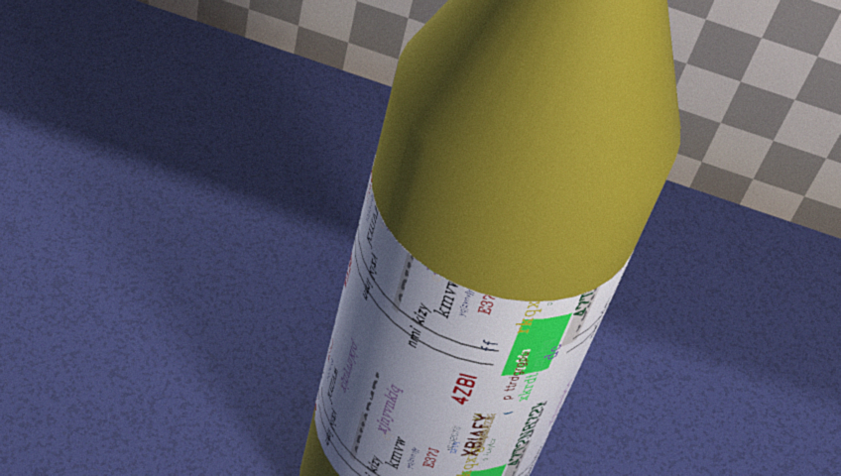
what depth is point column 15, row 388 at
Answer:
48.7 cm
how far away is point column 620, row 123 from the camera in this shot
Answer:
32.7 cm
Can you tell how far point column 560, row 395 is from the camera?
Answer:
41.1 cm
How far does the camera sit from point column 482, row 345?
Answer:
37.2 cm
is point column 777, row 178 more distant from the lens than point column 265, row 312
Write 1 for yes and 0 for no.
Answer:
1
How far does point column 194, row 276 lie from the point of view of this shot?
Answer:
53.7 cm
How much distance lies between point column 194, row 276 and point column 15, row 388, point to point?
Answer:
8.4 cm
